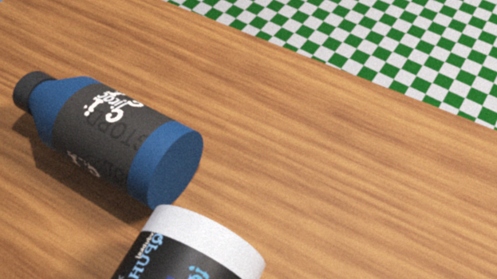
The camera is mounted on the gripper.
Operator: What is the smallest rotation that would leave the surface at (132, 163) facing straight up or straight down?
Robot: Roughly 37 deg.
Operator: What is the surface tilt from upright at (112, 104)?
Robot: Roughly 72 deg.
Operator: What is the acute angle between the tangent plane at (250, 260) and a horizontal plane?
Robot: Roughly 59 deg.
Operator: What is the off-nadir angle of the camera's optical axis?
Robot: Roughly 32 deg.
